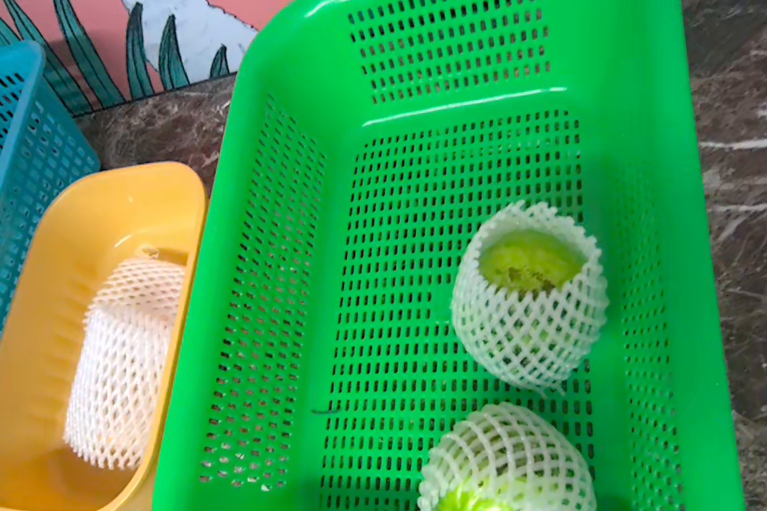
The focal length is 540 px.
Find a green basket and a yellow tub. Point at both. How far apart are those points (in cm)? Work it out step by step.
Green basket: pixel (468, 79), depth ~ 39.9 cm
Yellow tub: pixel (120, 210), depth ~ 45.5 cm
Difference across the image ~ 29.6 cm
Depth difference = 45.5 - 39.9 = 5.6 cm
Distance = sqrt(difference across the image**2 + depth difference**2) = sqrt(29.6**2 + 5.6**2) = 30.1 cm
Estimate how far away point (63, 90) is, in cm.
58.1
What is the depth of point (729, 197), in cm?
33.1
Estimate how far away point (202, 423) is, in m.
0.295
